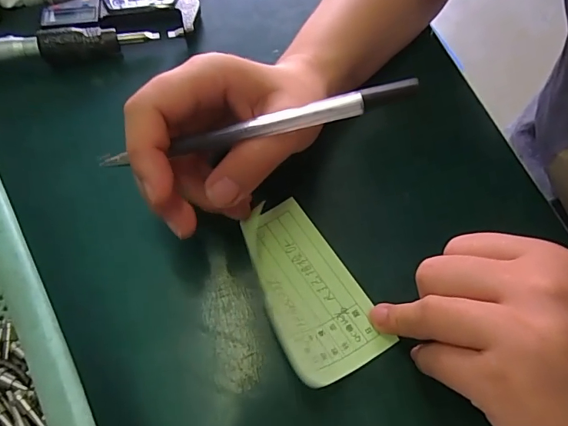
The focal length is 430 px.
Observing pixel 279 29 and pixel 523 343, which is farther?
pixel 279 29

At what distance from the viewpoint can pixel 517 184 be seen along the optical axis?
26.5 cm

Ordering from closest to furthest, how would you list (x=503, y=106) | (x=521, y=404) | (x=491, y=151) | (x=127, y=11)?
(x=521, y=404) < (x=491, y=151) < (x=127, y=11) < (x=503, y=106)

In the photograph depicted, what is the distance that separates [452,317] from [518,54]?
0.57 meters

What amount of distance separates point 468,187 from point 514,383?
150 millimetres

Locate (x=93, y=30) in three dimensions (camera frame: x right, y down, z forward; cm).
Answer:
(-13.1, -12.6, 29.5)

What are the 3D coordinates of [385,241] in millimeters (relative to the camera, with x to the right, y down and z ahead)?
(61, 17, 263)

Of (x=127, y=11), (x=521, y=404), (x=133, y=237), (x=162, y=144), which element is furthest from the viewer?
(x=127, y=11)

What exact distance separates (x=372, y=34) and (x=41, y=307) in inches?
9.00

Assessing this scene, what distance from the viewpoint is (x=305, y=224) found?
0.24 metres

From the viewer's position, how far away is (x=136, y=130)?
179 mm

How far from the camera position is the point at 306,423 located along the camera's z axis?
19.7 centimetres

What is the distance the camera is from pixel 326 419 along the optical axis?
197 mm

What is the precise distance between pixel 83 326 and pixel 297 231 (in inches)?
4.73

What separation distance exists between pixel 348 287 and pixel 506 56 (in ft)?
1.76

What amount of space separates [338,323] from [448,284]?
61 mm

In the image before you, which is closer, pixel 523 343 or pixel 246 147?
pixel 523 343

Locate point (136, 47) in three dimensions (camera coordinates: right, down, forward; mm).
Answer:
(-105, -118, 307)

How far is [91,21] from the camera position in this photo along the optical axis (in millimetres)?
300

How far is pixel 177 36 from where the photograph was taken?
0.31 meters

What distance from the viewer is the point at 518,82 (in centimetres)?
62.8

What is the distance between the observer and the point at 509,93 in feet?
2.09

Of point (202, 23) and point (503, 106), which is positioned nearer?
point (202, 23)
